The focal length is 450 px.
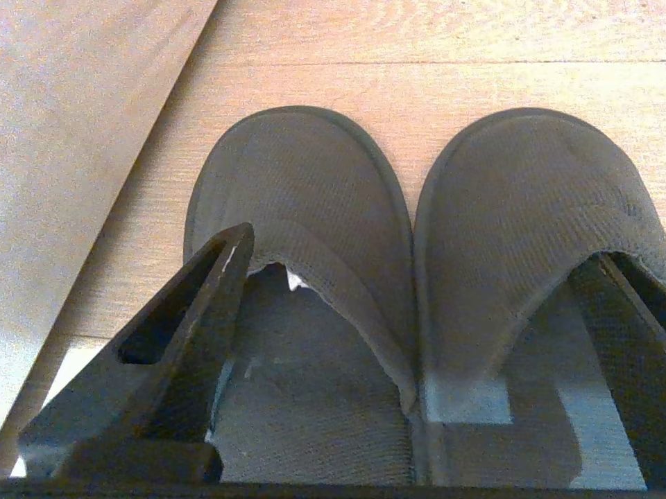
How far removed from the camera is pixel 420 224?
20.4 cm

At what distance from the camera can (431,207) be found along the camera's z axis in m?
0.200

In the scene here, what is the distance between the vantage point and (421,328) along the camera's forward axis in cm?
17.5

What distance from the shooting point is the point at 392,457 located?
0.478 feet

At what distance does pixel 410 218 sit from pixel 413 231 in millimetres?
26

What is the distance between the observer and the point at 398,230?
0.653 feet

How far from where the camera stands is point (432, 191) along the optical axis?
205 millimetres

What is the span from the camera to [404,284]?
18.4cm

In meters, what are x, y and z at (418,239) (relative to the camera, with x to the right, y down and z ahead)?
(0.039, -0.004, 0.201)

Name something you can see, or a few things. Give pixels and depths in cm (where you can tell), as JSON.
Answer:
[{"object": "slippers", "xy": [413, 235], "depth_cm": 20.7}, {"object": "floor", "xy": [550, 40]}, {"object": "pale wood-grain panel", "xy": [15, 173]}]

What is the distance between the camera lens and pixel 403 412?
15.5 centimetres

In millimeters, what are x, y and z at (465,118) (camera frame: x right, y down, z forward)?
(78, -76, 257)
